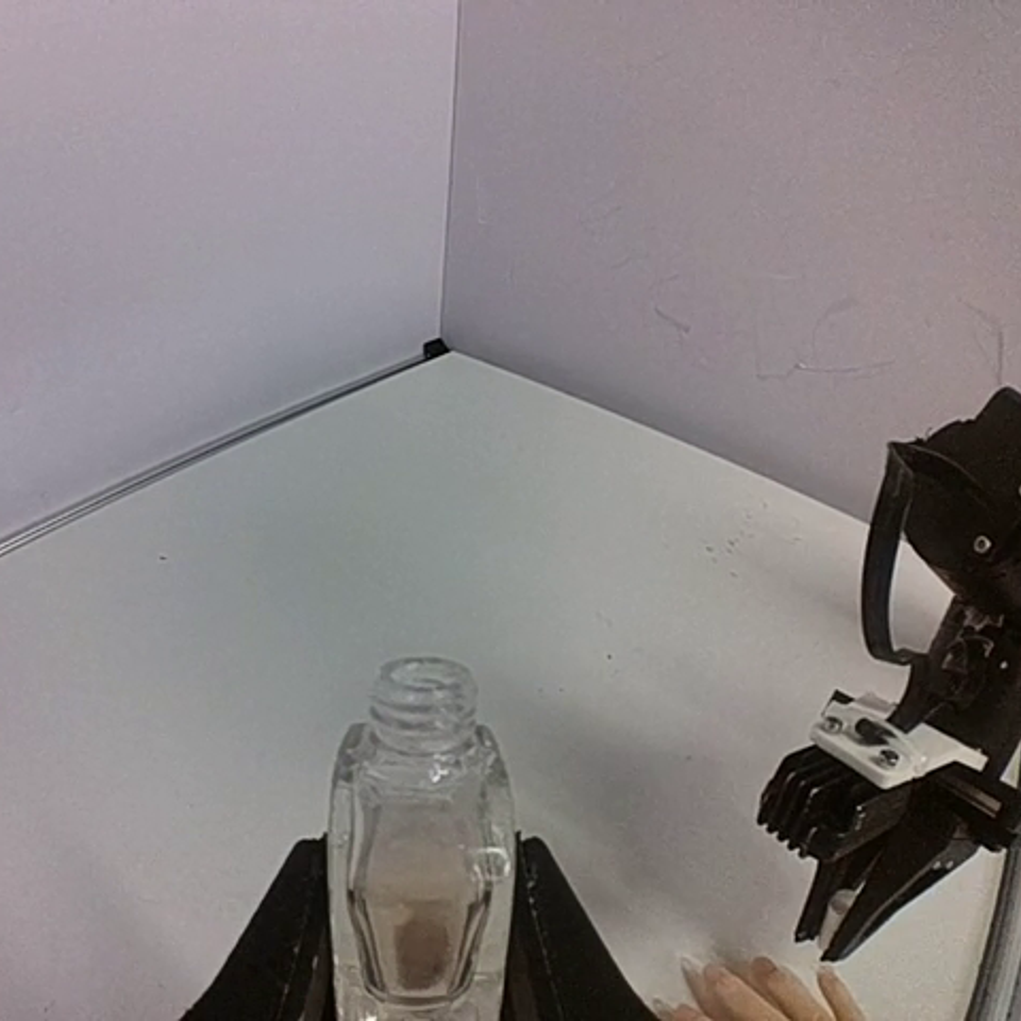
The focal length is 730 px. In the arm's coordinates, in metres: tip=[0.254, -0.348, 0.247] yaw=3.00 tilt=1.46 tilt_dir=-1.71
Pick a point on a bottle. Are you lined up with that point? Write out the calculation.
Bottle: at (424, 813)
Spot straight below the gripper: (429, 863)
Error right in the image ≈ -0.001 m
Error up in the image ≈ -0.004 m
Image right, in the arm's axes = (cos(yaw), sin(yaw)) = (cos(3.00), sin(3.00)) = (-0.990, 0.141)
Image up, in the arm's axes = (-sin(yaw), cos(yaw)) = (-0.141, -0.990)
Move = error right × image right + error up × image up = -0.001 × (-0.990, 0.141) + (-0.004) × (-0.141, -0.990) = (0.002, 0.004) m
New position = tip + move = (0.254, -0.348) + (0.002, 0.004) = (0.256, -0.344) m
Length of the move = √(0.002² + 0.004²) = 0.004 m
Lined up (within 0.02 m)? 0.004 < 0.02, so yes
